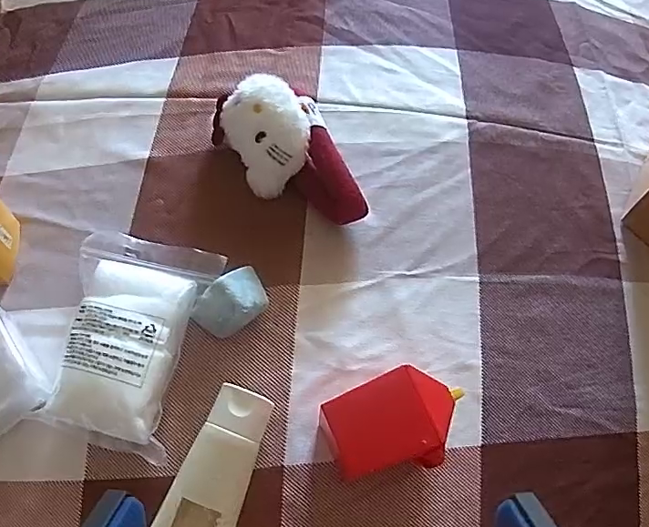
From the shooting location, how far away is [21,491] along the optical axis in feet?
0.83

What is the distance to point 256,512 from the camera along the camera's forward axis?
0.858 feet

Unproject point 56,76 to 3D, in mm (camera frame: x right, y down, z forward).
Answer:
(-208, -154, 389)

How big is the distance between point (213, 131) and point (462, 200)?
0.544 ft

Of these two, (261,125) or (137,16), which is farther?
(137,16)

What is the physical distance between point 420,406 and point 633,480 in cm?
16.0

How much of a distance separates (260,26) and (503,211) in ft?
0.78

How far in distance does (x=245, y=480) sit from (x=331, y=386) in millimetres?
69

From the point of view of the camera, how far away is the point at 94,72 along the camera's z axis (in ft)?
1.28

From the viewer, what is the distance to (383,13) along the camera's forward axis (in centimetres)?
43.9

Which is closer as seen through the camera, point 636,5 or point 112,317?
point 112,317

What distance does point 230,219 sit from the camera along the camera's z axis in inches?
13.27

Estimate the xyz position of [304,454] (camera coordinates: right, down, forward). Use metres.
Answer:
(-0.010, 0.099, 0.277)

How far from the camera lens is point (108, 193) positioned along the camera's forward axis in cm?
34.1

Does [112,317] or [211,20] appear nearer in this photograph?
[112,317]

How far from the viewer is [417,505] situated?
0.27 m

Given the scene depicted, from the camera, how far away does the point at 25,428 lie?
27.0 centimetres
